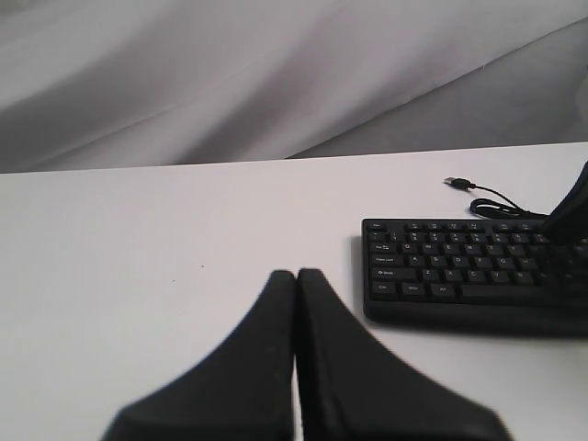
From where the camera sits, does point (140, 369) lie nearer than point (485, 46)? Write 1 for yes and 0 for no. -> 1
Looking at this photo, what's the depth of point (295, 207)? Measure in cm. Roughly is fine. Say it as you would aloud. -> Fifty-four centimetres
Which one's nearer, point (575, 87) or point (583, 159)? -> Point (583, 159)
How big is the depth gap between point (220, 216) and point (163, 282)? Measure in cm. Roughly is fine. Say it as you would aloud. -> Nine centimetres
So how far is point (295, 207) from point (583, 159)? Measure in cm. Roughly is fine. Say it as you would aloud. -> Thirty-eight centimetres
